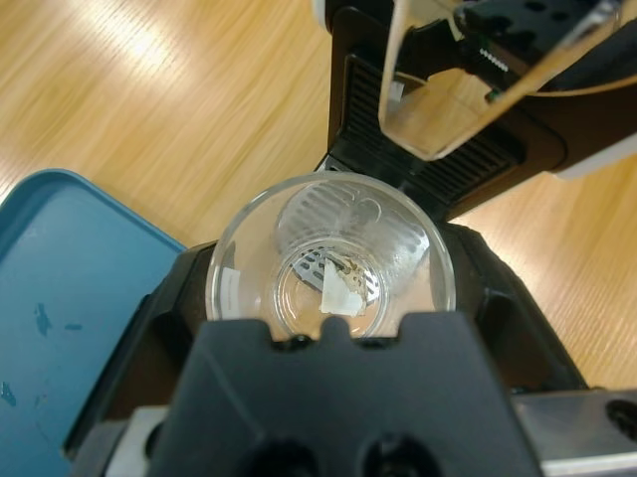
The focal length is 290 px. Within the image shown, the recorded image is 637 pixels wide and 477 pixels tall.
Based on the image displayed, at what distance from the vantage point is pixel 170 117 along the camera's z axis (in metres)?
0.211

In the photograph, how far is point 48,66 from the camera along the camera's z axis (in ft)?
0.698

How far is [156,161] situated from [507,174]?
21.3 cm

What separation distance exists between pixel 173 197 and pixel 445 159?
175mm

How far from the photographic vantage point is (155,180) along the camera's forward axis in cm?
20.5

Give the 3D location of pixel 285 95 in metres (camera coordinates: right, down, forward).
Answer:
(-0.029, -0.119, 0.216)

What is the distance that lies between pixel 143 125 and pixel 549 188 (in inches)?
11.72

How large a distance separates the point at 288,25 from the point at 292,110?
0.231 ft

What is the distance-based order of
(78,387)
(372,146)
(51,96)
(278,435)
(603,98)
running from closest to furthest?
(278,435)
(603,98)
(372,146)
(78,387)
(51,96)

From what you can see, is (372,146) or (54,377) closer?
(372,146)

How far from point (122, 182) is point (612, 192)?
357 mm

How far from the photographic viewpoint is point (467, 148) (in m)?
0.108

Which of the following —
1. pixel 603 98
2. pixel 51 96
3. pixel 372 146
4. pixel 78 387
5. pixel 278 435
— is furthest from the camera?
pixel 51 96

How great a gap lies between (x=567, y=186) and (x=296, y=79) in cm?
21.6

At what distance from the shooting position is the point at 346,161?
17.7cm

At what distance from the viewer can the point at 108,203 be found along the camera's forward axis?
0.650 ft

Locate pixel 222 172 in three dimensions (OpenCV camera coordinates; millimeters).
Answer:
(-72, -60, 208)

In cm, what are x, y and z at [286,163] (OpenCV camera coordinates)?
(-2.8, -6.7, 21.0)

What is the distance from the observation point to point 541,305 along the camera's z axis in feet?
0.673

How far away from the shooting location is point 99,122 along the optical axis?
8.22 inches

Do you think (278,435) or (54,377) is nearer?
(278,435)

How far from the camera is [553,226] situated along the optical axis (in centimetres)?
21.3
